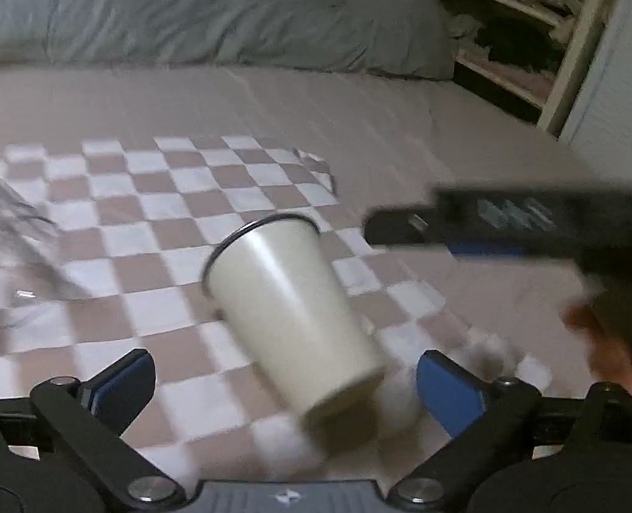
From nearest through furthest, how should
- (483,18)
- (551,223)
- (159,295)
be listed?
(551,223) < (159,295) < (483,18)

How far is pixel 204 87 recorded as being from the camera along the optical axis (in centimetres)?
84.8

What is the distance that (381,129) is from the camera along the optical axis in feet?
2.921

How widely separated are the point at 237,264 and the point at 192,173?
204mm

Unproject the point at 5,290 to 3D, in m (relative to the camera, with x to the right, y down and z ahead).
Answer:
(-0.201, 0.023, 0.247)

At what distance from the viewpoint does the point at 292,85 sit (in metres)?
0.978

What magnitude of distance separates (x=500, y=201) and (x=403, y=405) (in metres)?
0.193

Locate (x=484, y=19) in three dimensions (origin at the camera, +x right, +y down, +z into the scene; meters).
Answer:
(0.672, -0.913, 1.519)

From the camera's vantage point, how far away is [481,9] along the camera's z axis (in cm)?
149.2

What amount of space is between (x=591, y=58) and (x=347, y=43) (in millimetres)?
737

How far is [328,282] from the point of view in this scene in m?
0.252

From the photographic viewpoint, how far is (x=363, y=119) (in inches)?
36.22

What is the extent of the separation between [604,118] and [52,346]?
1382 mm

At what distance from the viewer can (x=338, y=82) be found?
109.7 cm

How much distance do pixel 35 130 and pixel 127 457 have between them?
2.188ft

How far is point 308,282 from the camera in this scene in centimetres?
24.5

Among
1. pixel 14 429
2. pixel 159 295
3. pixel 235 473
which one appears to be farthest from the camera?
pixel 159 295

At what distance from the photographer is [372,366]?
23.1 centimetres

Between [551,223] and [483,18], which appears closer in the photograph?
[551,223]

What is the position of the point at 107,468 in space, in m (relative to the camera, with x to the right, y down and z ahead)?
(-0.034, 0.035, 0.064)

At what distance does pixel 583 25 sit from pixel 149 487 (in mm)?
1433

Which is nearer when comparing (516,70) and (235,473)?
(235,473)

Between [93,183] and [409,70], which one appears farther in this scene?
[409,70]
